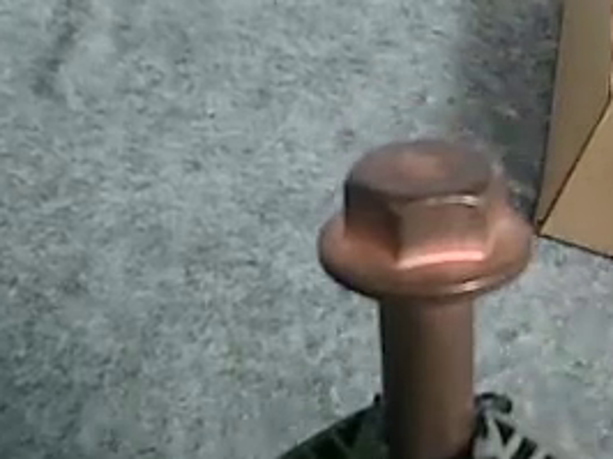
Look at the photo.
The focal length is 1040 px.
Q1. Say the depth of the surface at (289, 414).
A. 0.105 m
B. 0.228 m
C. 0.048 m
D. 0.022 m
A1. B. 0.228 m

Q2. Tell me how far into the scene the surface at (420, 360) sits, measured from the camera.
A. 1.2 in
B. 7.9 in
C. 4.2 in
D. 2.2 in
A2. C. 4.2 in

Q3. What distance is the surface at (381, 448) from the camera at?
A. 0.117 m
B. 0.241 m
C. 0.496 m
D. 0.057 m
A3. A. 0.117 m

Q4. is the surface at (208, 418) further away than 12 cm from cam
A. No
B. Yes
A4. B. Yes

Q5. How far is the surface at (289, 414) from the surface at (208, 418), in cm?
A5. 1.7 cm.

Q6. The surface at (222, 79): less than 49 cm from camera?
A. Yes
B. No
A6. A. Yes

